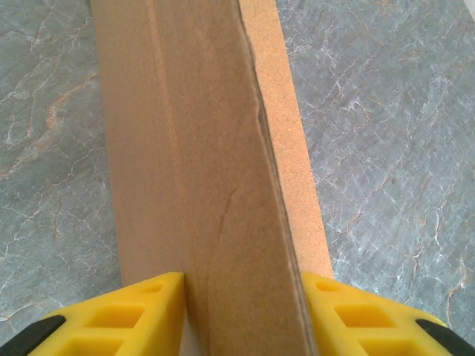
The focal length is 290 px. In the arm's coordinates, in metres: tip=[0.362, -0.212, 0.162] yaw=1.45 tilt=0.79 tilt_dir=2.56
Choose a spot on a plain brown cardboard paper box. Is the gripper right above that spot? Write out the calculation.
Plain brown cardboard paper box: pixel (215, 204)
Spot straight below the gripper: (237, 286)
Error right in the image ≈ -0.009 m
Error up in the image ≈ 0.025 m
Image right, in the arm's axes = (cos(yaw), sin(yaw)) = (cos(1.45), sin(1.45)) = (0.121, 0.993)
Image up, in the arm's axes = (-sin(yaw), cos(yaw)) = (-0.993, 0.121)
Move = error right * image right + error up * image up = -0.009 * (0.121, 0.993) + 0.025 * (-0.993, 0.121) = (-0.026, -0.006) m
New position = tip + move = (0.362, -0.212) + (-0.026, -0.006) = (0.336, -0.218) m
Distance to move = sqrt((-0.026)^2 + (-0.006)^2) = 0.027 m
Lined up (within 0.02 m)? 0.027 >= 0.02, so no
